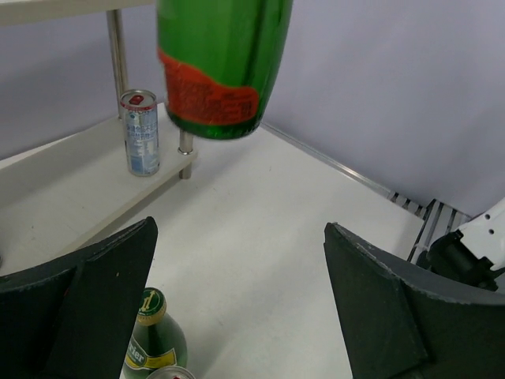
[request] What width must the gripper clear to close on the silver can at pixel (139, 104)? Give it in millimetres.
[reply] 47 millimetres
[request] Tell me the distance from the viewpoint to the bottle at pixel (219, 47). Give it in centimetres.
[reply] 14.1 centimetres
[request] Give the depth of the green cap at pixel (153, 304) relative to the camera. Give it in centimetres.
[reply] 24.8 centimetres
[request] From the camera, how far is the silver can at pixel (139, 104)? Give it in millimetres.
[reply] 438 millimetres
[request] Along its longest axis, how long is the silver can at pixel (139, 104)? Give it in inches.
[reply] 5.4 inches
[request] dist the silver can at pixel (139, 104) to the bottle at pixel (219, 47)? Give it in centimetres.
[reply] 33.7 centimetres
